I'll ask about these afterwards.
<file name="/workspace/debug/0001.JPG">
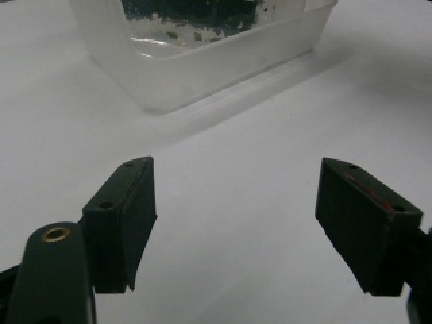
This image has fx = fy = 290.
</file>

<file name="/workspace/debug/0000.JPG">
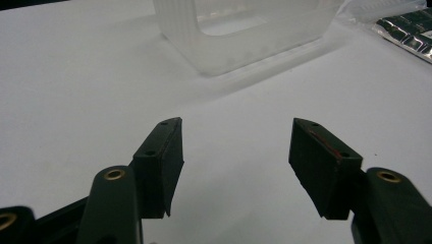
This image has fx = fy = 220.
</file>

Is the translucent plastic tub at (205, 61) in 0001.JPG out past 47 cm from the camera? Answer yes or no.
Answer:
no
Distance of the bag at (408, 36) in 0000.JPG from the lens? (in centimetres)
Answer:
30.9 cm
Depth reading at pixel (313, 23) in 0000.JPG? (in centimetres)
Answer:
27.8 cm
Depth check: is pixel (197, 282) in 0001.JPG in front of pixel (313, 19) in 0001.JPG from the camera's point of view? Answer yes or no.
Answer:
yes
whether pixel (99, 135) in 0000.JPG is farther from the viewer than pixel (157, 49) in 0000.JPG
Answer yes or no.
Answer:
no
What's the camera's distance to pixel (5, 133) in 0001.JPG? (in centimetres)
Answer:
20.1 cm
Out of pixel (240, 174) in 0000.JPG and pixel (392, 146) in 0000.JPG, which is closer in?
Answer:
pixel (240, 174) in 0000.JPG
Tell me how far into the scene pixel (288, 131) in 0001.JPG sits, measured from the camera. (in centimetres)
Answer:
23.0 cm
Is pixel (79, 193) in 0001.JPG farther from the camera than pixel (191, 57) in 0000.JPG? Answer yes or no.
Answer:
no
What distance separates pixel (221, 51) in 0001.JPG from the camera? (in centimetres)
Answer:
22.2 cm
